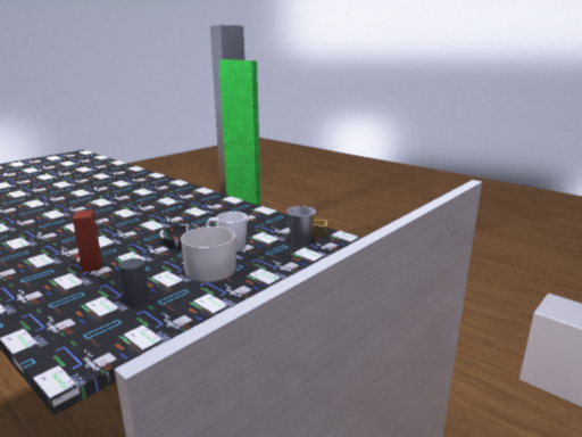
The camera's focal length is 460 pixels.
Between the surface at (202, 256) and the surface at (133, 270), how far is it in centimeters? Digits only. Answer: 15.1
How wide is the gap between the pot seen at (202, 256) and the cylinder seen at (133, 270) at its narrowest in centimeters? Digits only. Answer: 10.3
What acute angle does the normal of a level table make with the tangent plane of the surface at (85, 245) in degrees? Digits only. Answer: 0
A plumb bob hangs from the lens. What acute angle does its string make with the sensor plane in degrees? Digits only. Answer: 21
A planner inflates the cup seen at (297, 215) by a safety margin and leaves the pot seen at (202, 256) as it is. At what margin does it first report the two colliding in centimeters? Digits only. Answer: 16.3
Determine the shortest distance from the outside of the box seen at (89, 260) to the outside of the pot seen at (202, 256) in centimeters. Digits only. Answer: 19.4
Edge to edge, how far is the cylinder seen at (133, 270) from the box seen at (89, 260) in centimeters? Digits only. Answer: 15.8
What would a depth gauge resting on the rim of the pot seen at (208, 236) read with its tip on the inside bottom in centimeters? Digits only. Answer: 8.0
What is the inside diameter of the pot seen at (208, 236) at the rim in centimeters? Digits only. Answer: 11.6
